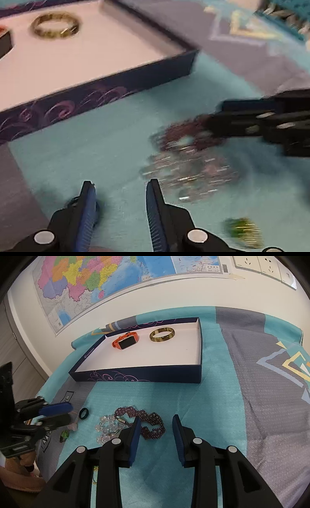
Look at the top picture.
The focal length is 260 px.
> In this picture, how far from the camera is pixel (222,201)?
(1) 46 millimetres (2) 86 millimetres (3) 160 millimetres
(3) 160 millimetres
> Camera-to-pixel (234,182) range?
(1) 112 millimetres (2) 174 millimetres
(2) 174 millimetres
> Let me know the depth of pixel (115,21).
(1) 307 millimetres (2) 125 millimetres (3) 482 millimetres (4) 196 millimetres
(1) 307 millimetres
